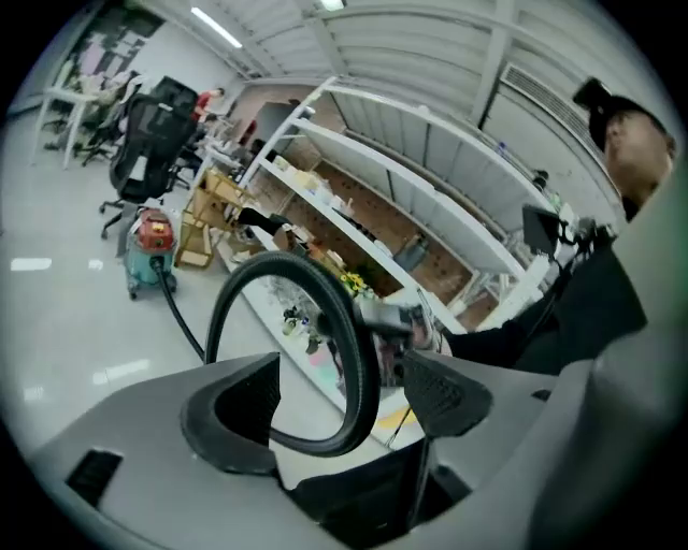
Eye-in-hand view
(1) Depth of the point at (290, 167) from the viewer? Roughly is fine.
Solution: It's about 107 centimetres away.
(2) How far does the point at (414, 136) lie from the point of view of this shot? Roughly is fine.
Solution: The point at (414, 136) sits about 94 centimetres away.
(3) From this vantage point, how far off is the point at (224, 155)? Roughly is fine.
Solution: Approximately 167 centimetres.
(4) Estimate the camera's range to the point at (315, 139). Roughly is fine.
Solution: Around 110 centimetres.
